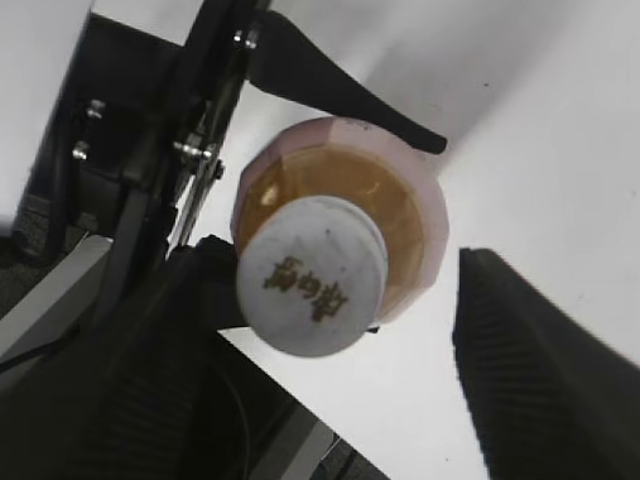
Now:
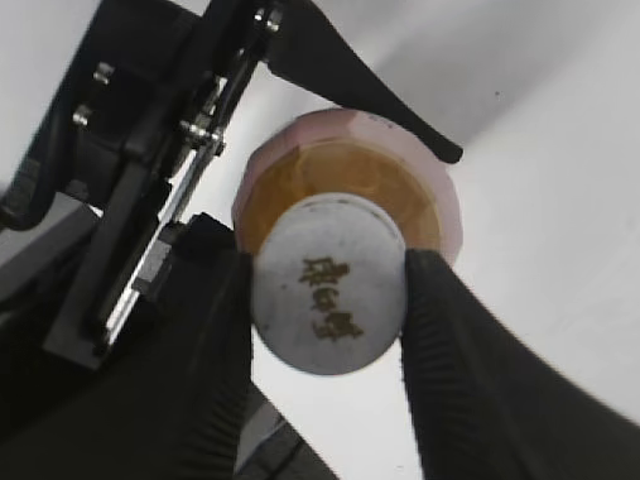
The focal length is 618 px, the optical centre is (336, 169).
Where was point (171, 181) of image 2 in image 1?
[176, 205]
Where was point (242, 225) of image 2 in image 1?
[238, 237]
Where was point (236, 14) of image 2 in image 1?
[216, 39]
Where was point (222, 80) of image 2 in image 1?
[209, 102]
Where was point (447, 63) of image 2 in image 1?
[433, 63]
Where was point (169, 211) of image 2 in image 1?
[176, 234]
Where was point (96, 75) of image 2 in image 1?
[90, 111]
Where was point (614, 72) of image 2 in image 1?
[596, 52]
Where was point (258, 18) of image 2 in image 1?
[237, 39]
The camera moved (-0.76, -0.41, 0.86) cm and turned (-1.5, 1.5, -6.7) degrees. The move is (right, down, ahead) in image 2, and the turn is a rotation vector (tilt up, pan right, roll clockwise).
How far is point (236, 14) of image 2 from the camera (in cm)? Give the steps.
In image 1: (216, 39)
Lens distortion: small
Without the rotation = (216, 39) rotated by (1.5, -1.5, 6.7) degrees = (216, 7)
Disparity in x = 216 − 236 = -20 px
Pixels from centre = 216 − 336 = -120 px
Depth = (focal length × move right − pixels from centre × move ahead) / disparity = (618 × (-0.76) − (-120) × 0.86) / (-20) = (-469.68 − (-103.2)) / (-20) = -366.48 / (-20) = 18.3 cm
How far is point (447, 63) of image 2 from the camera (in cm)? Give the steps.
In image 1: (433, 63)
Lens distortion: small
Without the rotation = (433, 63) rotated by (1.5, -1.5, 6.7) degrees = (430, 58)
Disparity in x = 430 − 447 = -17 px
Pixels from centre = 430 − 336 = 94 px
Depth = (focal length × move right − pixels from centre × move ahead) / disparity = (618 × (-0.76) − 94 × 0.86) / (-17) = (-469.68 − 80.84) / (-17) = -550.52 / (-17) = 32.4 cm
